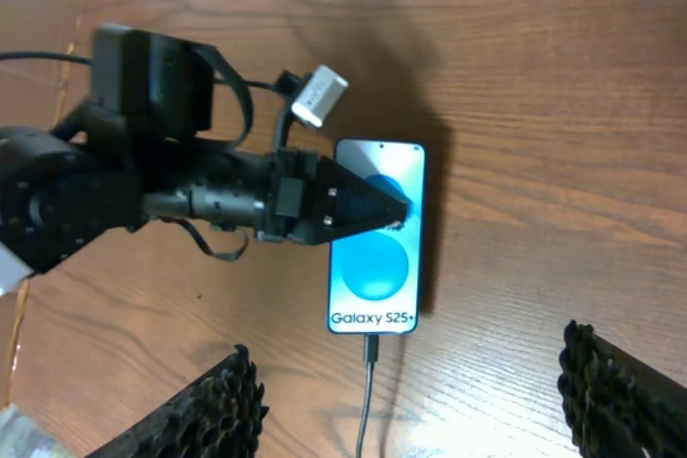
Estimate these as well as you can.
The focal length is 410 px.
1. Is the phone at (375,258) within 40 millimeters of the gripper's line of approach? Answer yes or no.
no
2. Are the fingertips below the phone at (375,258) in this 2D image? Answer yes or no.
yes
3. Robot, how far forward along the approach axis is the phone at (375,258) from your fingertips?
0.226 meters
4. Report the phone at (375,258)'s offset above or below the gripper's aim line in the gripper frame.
down 0.094 meters
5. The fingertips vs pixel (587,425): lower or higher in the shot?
higher
